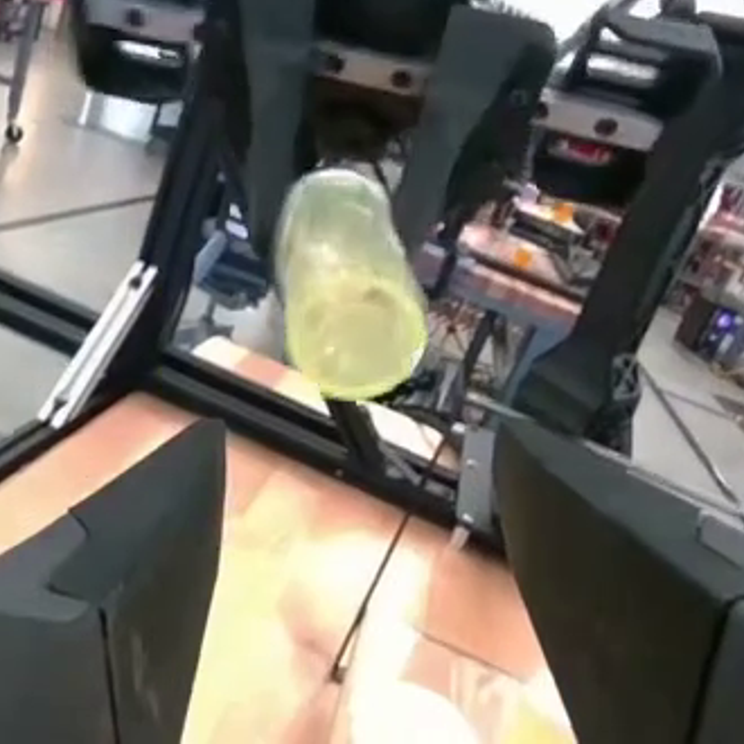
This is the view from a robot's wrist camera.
(1) What forward advance puts the fingertips level with the pale yellowish-green cylindrical bottle at [355, 303]?
Solution: approx. 2.4 cm
(2) Which way and how far, horizontally and vertically, to line the fingers up with the pale yellowish-green cylindrical bottle at [355, 303]?
Solution: 0.1 cm left / 1.7 cm up
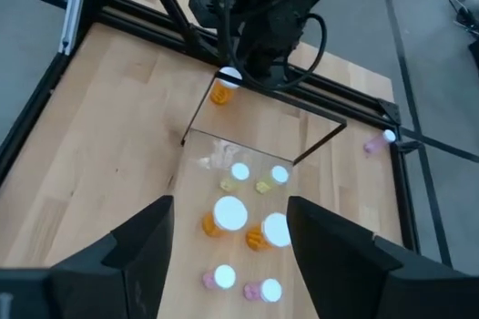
(3) What forward advance puts the fingertips level with the stray bottle at [226, 219]?
Solution: approx. 23.0 cm
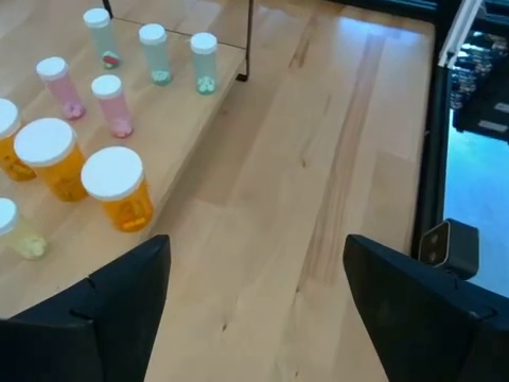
(4) What forward advance puts the fingertips level with the small pink bottle at [106, 85]?
Solution: approx. 22.9 cm
